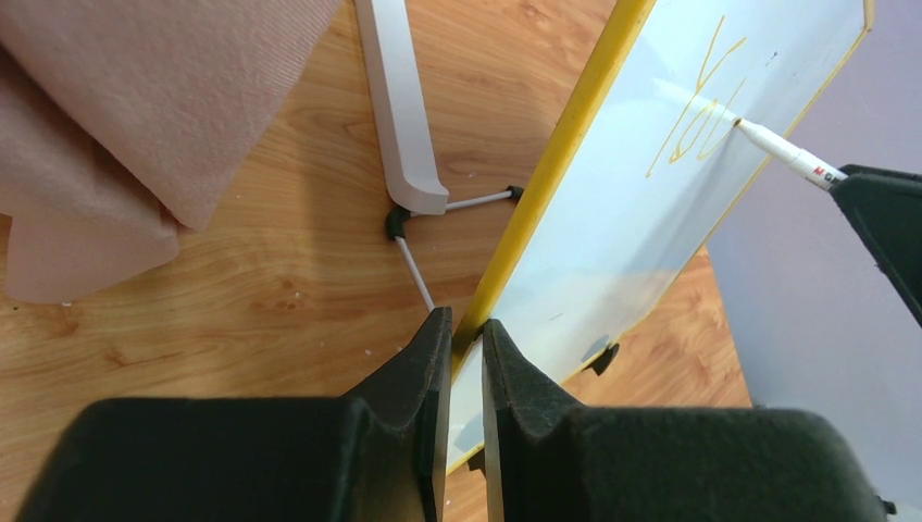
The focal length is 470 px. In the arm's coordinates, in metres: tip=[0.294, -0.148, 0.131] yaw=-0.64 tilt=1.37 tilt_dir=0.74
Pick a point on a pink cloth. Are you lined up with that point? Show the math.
Pink cloth: at (145, 84)
Where the gripper would land if lowered straight down: (298, 374)
Gap right in the picture: about -0.097 m
Gap up in the picture: about -0.014 m (as if seen from straight overhead; perspective puts the point's pixel above the landing spot)
Picture right, in the arm's axes = (cos(yaw), sin(yaw)) = (cos(-0.64), sin(-0.64)) = (0.802, -0.597)
Picture up, in the arm's axes = (-sin(yaw), cos(yaw)) = (0.597, 0.802)
Move = gap right * picture right + gap up * picture up = -0.097 * (0.802, -0.597) + (-0.014) * (0.597, 0.802) = (-0.086, 0.047) m
Target = tip + move = (0.294, -0.148) + (-0.086, 0.047) = (0.208, -0.101) m
Distance to move = sqrt((-0.086)^2 + 0.047^2) = 0.098 m
Lined up (within 0.02 m)? 0.098 >= 0.02, so no
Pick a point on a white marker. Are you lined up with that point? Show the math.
White marker: at (805, 163)
Where the gripper would land if lowered straight down: (298, 374)
Gap right in the picture: about 0.128 m
Gap up in the picture: about 0.086 m
Picture right, in the arm's axes = (cos(yaw), sin(yaw)) = (cos(-0.64), sin(-0.64)) = (0.802, -0.597)
Picture up, in the arm's axes = (-sin(yaw), cos(yaw)) = (0.597, 0.802)
Move = gap right * picture right + gap up * picture up = 0.128 * (0.802, -0.597) + 0.086 * (0.597, 0.802) = (0.154, -0.007) m
Target = tip + move = (0.294, -0.148) + (0.154, -0.007) = (0.448, -0.155) m
Distance to move = sqrt(0.154^2 + (-0.007)^2) = 0.154 m
Lined up (within 0.02 m)? 0.154 >= 0.02, so no
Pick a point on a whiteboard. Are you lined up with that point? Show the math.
Whiteboard: at (731, 59)
Where the gripper would land if lowered straight down: (298, 374)
Gap right in the picture: about 0.039 m
Gap up in the picture: about 0.080 m
Picture right, in the arm's axes = (cos(yaw), sin(yaw)) = (cos(-0.64), sin(-0.64)) = (0.802, -0.597)
Picture up, in the arm's axes = (-sin(yaw), cos(yaw)) = (0.597, 0.802)
Move = gap right * picture right + gap up * picture up = 0.039 * (0.802, -0.597) + 0.080 * (0.597, 0.802) = (0.079, 0.041) m
Target = tip + move = (0.294, -0.148) + (0.079, 0.041) = (0.373, -0.107) m
Distance to move = sqrt(0.079^2 + 0.041^2) = 0.089 m
Lined up (within 0.02 m)? 0.089 >= 0.02, so no
